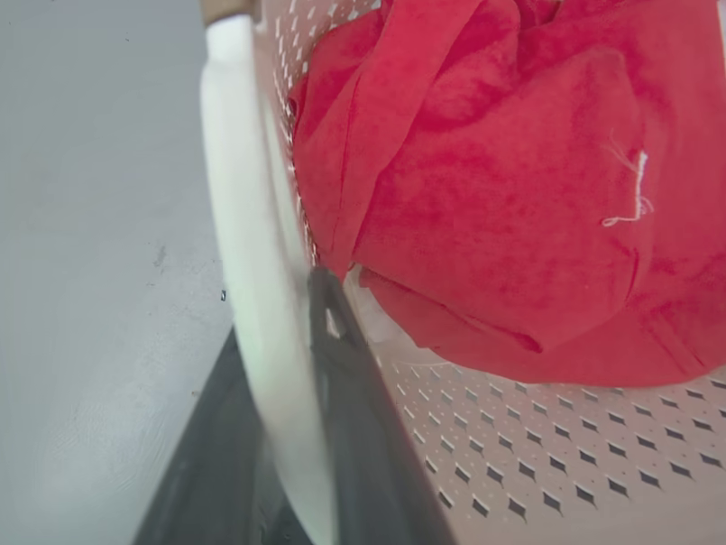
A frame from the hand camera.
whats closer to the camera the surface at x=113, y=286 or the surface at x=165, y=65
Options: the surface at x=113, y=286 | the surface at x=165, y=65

the surface at x=165, y=65

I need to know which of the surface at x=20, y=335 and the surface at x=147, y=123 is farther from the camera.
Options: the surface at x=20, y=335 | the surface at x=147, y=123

the surface at x=20, y=335

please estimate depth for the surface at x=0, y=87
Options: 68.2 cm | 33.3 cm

33.3 cm

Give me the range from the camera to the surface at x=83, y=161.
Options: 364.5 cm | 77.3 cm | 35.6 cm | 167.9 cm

35.6 cm

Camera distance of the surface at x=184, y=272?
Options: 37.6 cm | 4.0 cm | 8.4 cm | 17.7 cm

37.6 cm

